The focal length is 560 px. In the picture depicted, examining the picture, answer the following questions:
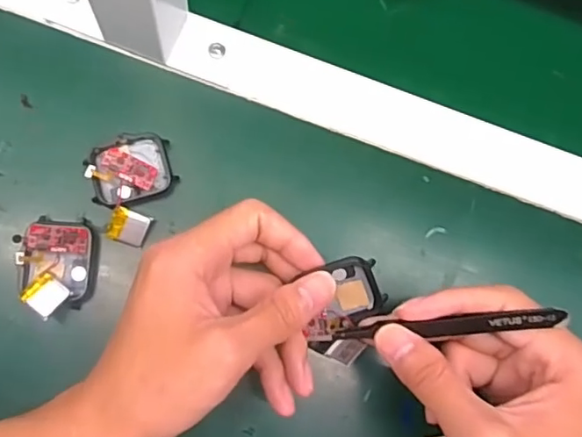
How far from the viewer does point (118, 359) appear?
0.809 feet

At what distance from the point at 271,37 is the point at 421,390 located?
0.23 metres

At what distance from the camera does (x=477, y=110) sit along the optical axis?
0.37 metres

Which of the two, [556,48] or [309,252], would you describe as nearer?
[309,252]

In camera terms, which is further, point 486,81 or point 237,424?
point 486,81

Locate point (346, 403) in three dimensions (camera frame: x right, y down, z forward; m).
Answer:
(0.031, 0.105, 0.323)

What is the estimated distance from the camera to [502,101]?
1.217 feet

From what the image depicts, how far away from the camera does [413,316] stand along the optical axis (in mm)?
268

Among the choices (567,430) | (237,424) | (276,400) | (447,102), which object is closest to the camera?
(567,430)

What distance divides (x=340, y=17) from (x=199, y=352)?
24.2 cm

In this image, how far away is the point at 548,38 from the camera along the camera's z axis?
1.218 ft

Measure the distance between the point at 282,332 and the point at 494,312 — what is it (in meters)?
0.10

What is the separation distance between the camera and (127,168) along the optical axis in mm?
311

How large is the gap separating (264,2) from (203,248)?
191mm

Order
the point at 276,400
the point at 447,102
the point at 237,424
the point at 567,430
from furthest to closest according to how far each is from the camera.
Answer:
1. the point at 447,102
2. the point at 237,424
3. the point at 276,400
4. the point at 567,430

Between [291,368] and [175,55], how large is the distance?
0.20 m

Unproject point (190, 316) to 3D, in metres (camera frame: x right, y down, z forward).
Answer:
(-0.044, 0.043, 0.249)

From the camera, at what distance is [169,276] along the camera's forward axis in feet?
0.81

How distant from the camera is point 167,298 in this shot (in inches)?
9.63

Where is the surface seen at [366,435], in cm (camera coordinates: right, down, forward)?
(4.2, 12.2, 32.1)

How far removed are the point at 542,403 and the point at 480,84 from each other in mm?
210

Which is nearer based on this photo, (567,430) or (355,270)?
(567,430)

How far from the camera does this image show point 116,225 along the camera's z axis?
0.31 m
